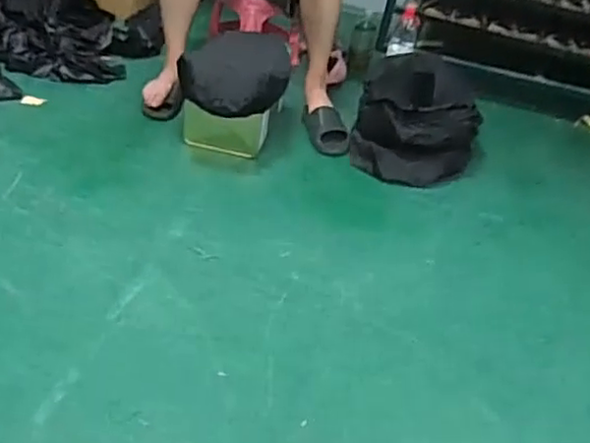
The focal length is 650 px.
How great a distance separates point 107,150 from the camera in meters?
1.75

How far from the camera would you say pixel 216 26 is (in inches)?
92.22

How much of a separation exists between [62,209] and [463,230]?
104.2cm

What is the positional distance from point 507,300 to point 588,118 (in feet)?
3.86

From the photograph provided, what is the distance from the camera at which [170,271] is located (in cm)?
145.9

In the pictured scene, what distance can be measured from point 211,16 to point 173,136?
64.7 centimetres

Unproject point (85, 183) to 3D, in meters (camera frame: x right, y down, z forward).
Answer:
(-0.538, -0.097, 1.634)

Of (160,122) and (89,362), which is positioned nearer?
(89,362)

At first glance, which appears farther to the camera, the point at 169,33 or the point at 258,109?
the point at 169,33

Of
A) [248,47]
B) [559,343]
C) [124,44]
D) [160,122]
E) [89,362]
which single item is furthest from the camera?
[124,44]

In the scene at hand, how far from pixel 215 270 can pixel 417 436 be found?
56.6 cm

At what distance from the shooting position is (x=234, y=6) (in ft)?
7.50

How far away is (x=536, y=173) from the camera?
2.06m

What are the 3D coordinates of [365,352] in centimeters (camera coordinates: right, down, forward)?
(14.5, 27.3, 137.3)

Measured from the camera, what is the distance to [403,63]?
6.907 ft

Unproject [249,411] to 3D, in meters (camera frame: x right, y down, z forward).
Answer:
(-0.085, 0.350, 1.201)

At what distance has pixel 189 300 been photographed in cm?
140.0

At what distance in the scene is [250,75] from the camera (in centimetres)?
169.9

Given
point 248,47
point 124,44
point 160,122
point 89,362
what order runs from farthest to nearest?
1. point 124,44
2. point 160,122
3. point 248,47
4. point 89,362

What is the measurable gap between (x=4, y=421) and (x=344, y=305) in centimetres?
74.1

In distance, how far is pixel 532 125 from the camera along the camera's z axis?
7.423 ft

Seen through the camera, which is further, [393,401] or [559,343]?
[559,343]

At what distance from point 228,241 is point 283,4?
1007 millimetres
